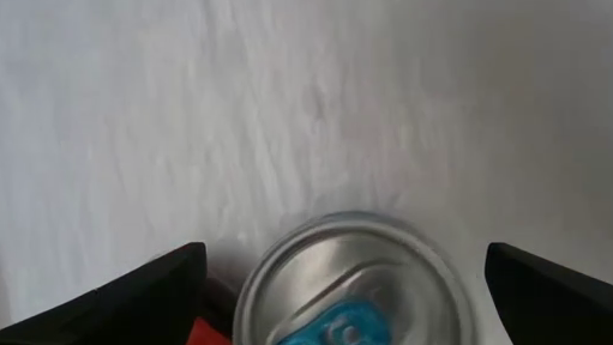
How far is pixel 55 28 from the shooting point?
24.7 centimetres

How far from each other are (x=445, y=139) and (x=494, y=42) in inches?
2.32

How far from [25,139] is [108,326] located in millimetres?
236

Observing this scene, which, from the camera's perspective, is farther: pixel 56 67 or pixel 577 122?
pixel 56 67

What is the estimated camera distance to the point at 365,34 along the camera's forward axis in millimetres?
222

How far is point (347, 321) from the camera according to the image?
81 millimetres

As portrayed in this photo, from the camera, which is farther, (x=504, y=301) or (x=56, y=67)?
(x=56, y=67)

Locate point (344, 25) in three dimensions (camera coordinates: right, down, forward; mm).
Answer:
(22, -83, 224)

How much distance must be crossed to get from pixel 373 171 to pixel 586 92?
0.12 metres

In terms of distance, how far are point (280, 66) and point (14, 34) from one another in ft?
0.57

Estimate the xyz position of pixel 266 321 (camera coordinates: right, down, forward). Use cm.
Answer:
(-0.9, 3.3, 8.4)

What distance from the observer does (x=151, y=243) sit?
0.23 meters

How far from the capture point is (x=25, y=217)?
0.24 meters

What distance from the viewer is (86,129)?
24.0 centimetres

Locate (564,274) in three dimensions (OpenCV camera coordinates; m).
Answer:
(0.055, 0.022, 0.080)

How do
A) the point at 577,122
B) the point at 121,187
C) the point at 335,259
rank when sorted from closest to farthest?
the point at 335,259
the point at 577,122
the point at 121,187

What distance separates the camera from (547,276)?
0.265ft

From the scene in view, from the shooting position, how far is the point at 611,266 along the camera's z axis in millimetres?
197

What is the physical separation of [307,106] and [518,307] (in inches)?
6.26

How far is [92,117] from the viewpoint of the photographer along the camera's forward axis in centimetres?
24.0

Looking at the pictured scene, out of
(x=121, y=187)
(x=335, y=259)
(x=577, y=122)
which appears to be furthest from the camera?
(x=121, y=187)

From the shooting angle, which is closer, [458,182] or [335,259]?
[335,259]
